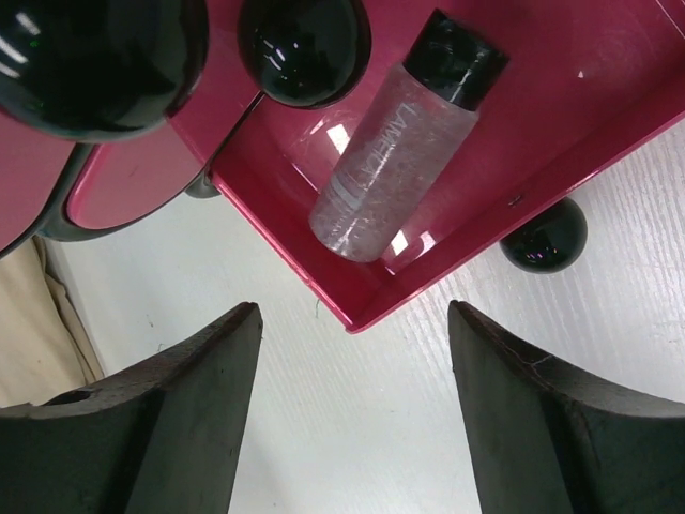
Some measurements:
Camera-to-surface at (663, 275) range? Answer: About 7 inches
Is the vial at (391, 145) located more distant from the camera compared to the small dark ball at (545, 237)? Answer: Nope
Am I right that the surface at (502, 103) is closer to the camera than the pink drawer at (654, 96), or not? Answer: Nope
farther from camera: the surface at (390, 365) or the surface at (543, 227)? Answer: The surface at (390, 365)
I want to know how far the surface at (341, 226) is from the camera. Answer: About 6 inches
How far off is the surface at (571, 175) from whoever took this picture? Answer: About 6 inches
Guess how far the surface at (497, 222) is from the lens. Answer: About 7 inches
